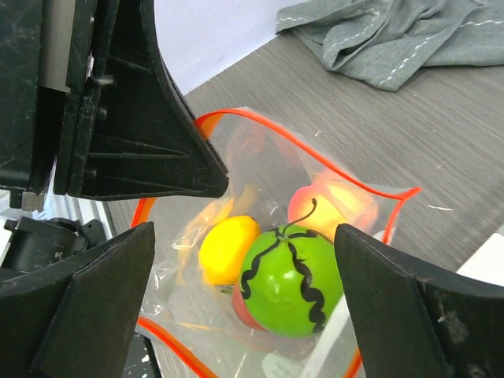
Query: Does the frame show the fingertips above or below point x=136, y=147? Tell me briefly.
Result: In the frame, the fingertips are below point x=136, y=147.
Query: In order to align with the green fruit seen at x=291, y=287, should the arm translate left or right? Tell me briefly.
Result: Looks like right.
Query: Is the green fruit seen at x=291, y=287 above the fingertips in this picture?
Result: No.
